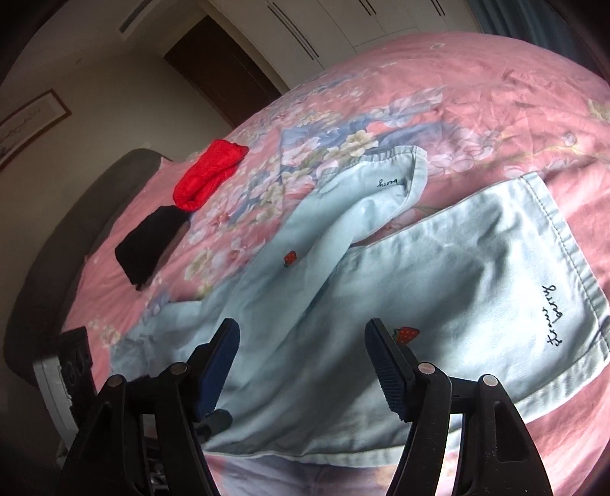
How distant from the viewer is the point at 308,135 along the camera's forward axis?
411mm

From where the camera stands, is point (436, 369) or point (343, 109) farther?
point (343, 109)

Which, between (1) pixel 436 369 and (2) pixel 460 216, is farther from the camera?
(2) pixel 460 216

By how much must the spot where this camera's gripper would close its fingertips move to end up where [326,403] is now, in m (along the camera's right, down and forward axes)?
(0.013, 0.053, 0.000)

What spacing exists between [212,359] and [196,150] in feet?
9.964

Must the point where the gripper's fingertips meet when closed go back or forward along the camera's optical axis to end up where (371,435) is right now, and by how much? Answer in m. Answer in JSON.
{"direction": "back", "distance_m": 0.035}

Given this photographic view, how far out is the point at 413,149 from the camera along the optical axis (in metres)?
0.212

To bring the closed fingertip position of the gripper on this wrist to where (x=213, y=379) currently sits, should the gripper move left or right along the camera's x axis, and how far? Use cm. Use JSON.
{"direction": "left", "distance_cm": 3.6}

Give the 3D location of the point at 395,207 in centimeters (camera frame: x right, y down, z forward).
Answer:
(7.8, -4.7, 18.7)

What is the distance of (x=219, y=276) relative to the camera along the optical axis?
0.315 metres

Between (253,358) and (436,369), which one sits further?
(253,358)

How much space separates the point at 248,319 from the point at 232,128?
3763 mm

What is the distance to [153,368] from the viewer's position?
279 mm

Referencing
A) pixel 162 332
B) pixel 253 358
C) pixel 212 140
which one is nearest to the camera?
pixel 253 358

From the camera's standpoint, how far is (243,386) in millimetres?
180

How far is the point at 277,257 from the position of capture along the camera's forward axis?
0.716ft

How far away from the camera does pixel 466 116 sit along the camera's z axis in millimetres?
203

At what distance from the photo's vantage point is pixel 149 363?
29.1 centimetres

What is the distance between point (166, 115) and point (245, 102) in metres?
1.202

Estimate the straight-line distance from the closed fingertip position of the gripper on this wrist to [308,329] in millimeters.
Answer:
49

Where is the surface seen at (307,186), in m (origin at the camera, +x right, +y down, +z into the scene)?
(0.004, -0.102, 0.307)

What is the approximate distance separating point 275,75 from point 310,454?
2.995 metres

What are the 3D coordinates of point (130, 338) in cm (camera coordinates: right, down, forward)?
(-33.7, 14.7, 34.8)

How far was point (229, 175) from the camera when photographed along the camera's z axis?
590 millimetres

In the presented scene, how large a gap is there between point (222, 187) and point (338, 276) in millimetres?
513

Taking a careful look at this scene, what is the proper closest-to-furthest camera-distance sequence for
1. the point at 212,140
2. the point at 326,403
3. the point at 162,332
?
1. the point at 326,403
2. the point at 162,332
3. the point at 212,140

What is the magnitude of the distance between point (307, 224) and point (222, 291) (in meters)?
0.121
